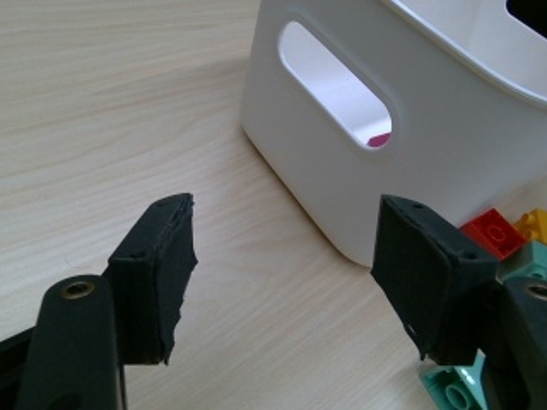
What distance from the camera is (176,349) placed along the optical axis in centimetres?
19.1

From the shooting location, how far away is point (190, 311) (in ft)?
0.668

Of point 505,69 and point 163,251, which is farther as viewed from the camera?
point 505,69

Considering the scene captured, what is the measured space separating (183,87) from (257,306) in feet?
0.633

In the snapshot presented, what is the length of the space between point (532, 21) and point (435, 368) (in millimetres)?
299

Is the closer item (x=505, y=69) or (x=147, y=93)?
(x=147, y=93)

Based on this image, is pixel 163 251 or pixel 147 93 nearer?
pixel 163 251

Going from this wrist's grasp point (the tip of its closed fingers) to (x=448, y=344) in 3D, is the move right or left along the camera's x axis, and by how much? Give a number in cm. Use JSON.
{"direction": "right", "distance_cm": 3.2}

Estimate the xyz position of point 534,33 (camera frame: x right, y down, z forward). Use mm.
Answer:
(219, -145, 322)

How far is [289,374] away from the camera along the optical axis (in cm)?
19.9

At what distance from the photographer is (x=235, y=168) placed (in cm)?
27.1

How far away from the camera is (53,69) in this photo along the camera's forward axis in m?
0.282

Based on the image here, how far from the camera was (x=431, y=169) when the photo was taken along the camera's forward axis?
16.3 centimetres

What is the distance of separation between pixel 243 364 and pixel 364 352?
0.236ft

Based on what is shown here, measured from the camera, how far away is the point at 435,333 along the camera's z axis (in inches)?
3.04

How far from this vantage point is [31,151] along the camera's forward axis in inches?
9.27

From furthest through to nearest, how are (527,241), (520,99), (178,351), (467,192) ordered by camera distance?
(527,241) → (178,351) → (467,192) → (520,99)

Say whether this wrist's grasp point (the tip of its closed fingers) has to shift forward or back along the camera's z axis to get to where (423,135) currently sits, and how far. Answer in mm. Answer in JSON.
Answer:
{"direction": "forward", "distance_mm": 43}

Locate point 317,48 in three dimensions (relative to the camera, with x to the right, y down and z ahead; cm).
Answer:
(3.4, -12.4, 29.7)

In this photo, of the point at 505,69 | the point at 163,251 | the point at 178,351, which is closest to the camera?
the point at 163,251

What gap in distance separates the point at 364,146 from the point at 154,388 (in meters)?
0.157

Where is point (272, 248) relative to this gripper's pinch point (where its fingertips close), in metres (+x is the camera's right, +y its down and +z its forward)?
(-0.005, 0.021, 0.126)

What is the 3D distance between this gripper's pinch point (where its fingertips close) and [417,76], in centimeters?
8.5

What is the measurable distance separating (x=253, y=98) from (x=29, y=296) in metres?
0.177

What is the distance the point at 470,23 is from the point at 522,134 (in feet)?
0.918

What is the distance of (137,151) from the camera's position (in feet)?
0.843

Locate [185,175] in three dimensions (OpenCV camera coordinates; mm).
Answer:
(-61, -21, 255)
